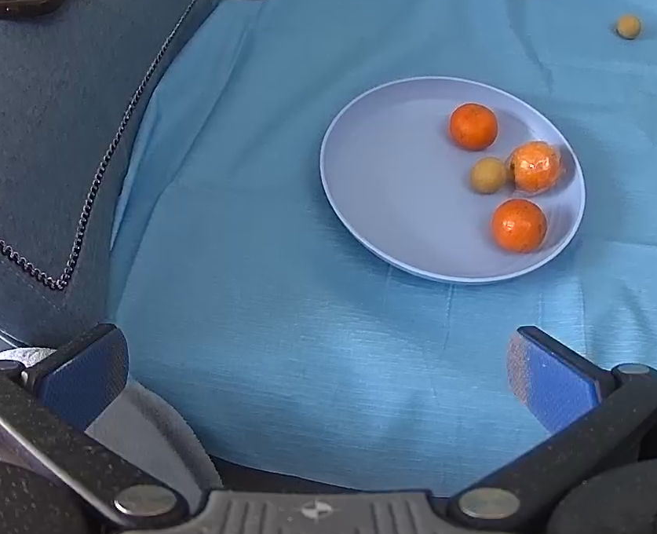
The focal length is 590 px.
What distance is pixel column 191, row 161 from the camera at (inches)? Tell me briefly.
I'd estimate 17.5 inches.
From the camera's point of view, is pixel column 290, row 338 or pixel column 173, row 79 farther away? Tell me briefly.
Pixel column 173, row 79 is further away.
Looking at this photo, is pixel column 0, row 104 or pixel column 517, row 486 farther from where the picture was taken? Tell me briefly.
That would be pixel column 0, row 104.
How far is pixel column 651, row 230 from where the picture was taken (inches)? Tell me briefly.
Maybe 16.0 inches.
Could you estimate how far pixel column 174, row 427 is from the camera (inches)? Tell me briefly.
Around 13.1 inches.
